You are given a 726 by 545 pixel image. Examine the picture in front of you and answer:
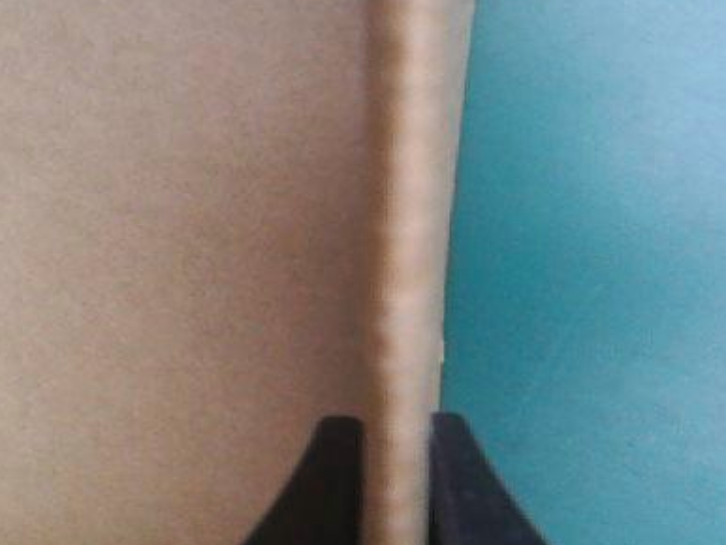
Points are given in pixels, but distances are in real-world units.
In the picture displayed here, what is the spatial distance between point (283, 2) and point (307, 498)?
0.305 ft

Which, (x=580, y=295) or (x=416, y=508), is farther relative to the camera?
(x=580, y=295)

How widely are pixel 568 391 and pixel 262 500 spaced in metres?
0.06

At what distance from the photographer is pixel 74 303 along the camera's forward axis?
17.6 centimetres

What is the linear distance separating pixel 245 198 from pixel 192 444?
4.9 cm

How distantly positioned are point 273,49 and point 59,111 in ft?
0.13

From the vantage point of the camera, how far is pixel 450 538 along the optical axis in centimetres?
8.9

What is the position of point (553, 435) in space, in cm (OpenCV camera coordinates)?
(3.6, 3.0, 17.5)

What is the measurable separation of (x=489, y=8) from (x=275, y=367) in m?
0.07

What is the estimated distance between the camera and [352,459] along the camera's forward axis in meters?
0.10

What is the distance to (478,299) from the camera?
170mm

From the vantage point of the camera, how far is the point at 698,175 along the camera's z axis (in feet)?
0.52

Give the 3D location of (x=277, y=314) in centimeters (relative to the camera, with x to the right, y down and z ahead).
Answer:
(-1.6, 0.8, 17.1)

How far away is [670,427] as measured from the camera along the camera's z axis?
0.562 feet

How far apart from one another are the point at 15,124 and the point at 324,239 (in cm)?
6.0

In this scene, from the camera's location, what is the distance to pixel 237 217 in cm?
16.8

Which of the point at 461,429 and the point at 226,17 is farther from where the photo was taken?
the point at 226,17

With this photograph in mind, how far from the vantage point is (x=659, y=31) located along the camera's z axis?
154mm

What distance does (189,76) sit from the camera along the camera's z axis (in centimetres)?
16.3

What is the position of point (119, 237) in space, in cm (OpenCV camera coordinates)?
(-4.5, -0.6, 17.2)
